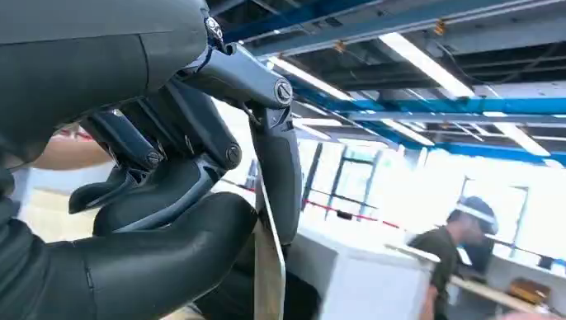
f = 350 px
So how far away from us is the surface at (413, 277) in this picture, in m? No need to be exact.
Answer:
Around 0.56m.
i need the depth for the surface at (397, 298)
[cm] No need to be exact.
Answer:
Approximately 54cm.
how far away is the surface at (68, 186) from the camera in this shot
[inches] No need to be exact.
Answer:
Estimated at 59in.
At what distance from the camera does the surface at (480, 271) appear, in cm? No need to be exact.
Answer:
The depth is 242cm.
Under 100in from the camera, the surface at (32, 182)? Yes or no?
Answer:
yes
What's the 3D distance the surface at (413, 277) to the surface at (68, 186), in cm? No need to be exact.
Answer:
It comes to 149cm.
